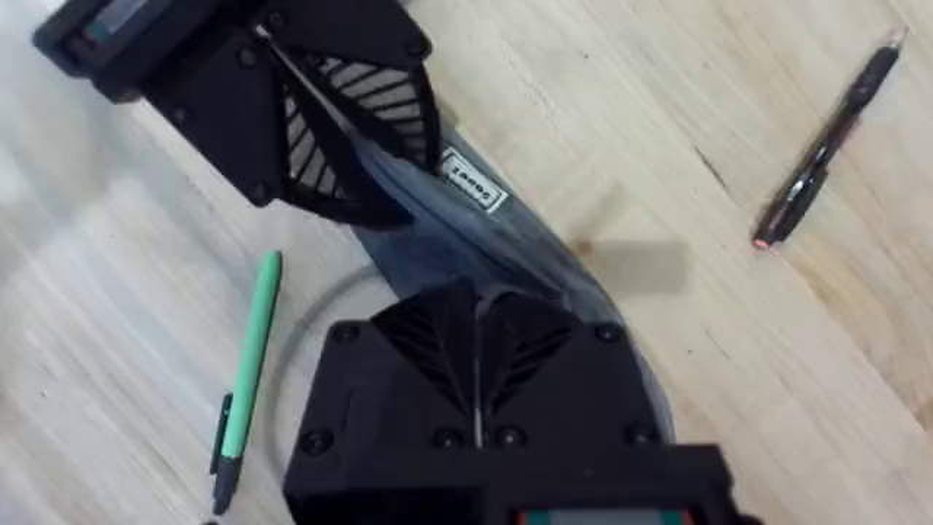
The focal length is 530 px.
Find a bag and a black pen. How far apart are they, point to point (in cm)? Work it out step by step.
Bag: pixel (489, 248), depth ≈ 23.0 cm
Black pen: pixel (824, 146), depth ≈ 29.4 cm
Offset across the image ≈ 19.5 cm
Depth offset = 29.4 - 23.0 = 6.4 cm
Total distance = √(offset across the image² + depth offset²) = √(19.5² + 6.4²) = 20.5 cm
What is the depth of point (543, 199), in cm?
29.8
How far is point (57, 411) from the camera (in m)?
0.292
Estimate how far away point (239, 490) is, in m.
0.295
